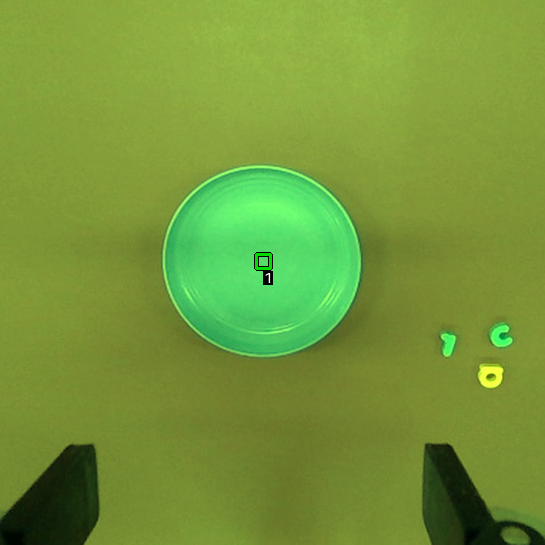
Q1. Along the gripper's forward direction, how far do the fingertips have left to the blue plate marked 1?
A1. 41.2 centimetres

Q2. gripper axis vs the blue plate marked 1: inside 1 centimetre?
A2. no

